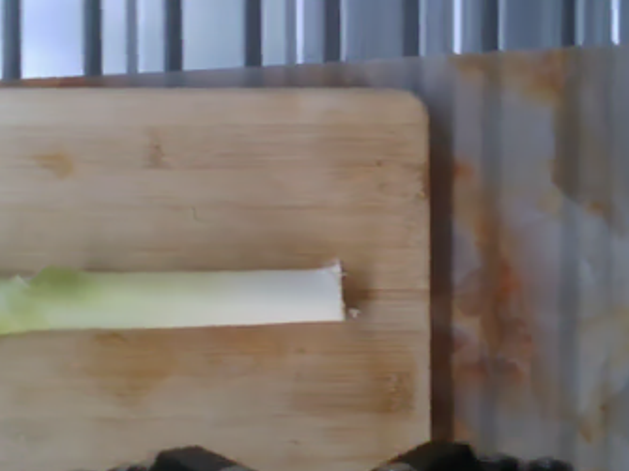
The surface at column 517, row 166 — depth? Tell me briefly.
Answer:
Its depth is about 426 millimetres.
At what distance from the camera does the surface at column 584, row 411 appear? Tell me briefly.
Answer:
Depth: 427 millimetres.
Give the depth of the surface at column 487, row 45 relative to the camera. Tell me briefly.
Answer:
Somewhere near 426 millimetres.
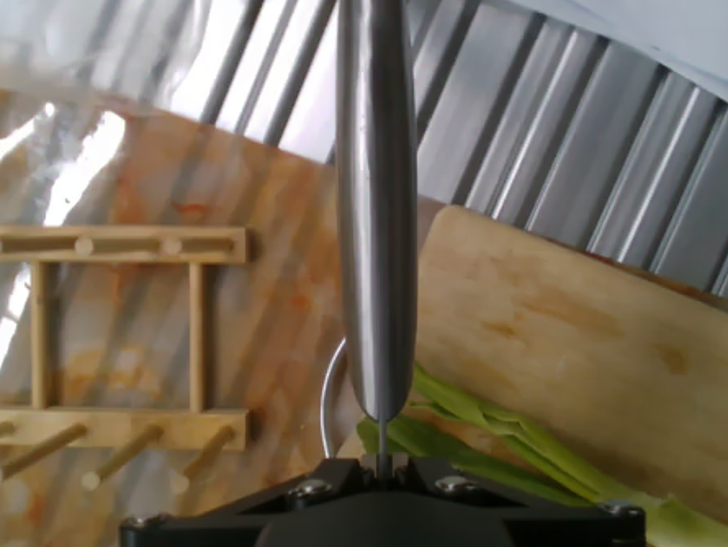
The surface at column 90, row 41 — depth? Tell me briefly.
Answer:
Its depth is about 451 millimetres.
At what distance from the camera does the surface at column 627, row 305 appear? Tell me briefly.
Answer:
Depth: 421 millimetres.
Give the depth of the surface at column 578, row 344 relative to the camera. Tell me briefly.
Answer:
Somewhere near 424 millimetres.
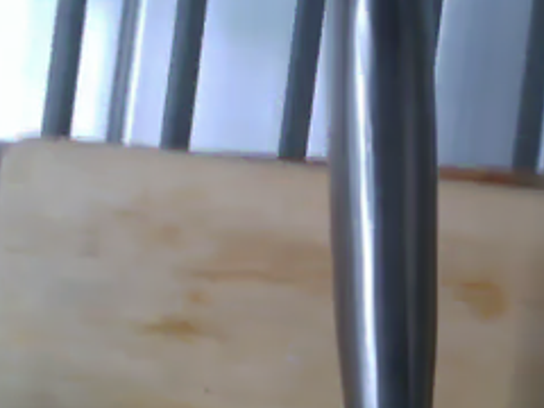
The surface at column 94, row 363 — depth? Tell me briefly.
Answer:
Its depth is about 331 millimetres.
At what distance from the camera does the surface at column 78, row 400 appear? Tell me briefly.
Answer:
Depth: 331 millimetres.
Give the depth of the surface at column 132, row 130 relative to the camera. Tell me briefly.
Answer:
Somewhere near 356 millimetres.
